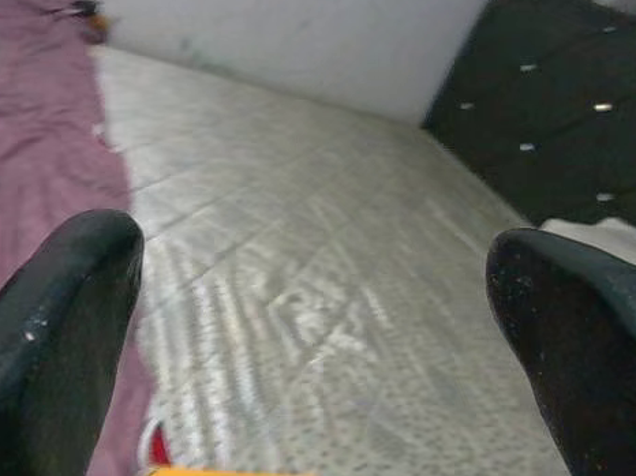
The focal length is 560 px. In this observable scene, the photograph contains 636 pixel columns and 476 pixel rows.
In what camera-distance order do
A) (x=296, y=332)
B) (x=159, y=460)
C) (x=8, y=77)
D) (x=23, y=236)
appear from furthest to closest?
(x=8, y=77), (x=296, y=332), (x=23, y=236), (x=159, y=460)

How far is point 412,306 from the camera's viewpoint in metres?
0.908

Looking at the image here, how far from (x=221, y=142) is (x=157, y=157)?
195 mm

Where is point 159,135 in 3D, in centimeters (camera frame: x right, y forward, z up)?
(-30.0, 102.6, 19.3)

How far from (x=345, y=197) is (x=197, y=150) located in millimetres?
320

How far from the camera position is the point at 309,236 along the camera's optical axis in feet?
3.123

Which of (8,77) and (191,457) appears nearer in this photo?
(191,457)

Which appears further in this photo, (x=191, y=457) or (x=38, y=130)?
(x=38, y=130)

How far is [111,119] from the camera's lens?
3.264ft

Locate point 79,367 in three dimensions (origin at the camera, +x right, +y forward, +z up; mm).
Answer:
(-32, 73, -17)

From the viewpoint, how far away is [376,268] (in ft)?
3.148

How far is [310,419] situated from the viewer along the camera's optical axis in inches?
24.43

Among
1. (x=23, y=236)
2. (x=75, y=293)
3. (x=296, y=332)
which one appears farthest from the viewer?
(x=296, y=332)

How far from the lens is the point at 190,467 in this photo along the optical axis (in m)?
0.512

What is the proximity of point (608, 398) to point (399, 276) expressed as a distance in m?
0.904

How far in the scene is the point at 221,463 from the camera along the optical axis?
530 mm

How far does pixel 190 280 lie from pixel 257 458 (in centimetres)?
26.2

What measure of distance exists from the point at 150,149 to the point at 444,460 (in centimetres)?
67.8

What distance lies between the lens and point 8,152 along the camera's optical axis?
0.749m

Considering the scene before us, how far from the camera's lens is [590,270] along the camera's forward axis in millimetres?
79

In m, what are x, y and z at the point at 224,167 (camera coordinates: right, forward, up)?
(-0.175, 1.032, 0.133)

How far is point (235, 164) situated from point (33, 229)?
47.6cm
